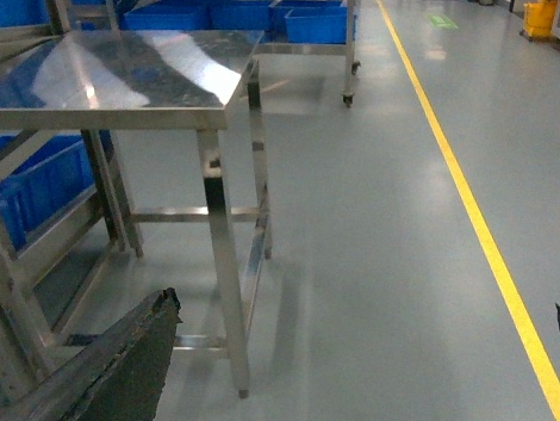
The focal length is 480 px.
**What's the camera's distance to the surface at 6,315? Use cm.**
The depth is 113.3 cm.

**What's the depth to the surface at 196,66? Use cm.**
Close to 105.1 cm.

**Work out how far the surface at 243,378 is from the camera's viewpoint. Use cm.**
I'd say 120.9 cm.

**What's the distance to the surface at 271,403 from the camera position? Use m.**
Approximately 1.234 m.

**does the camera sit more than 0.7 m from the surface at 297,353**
Yes

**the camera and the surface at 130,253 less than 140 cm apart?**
No

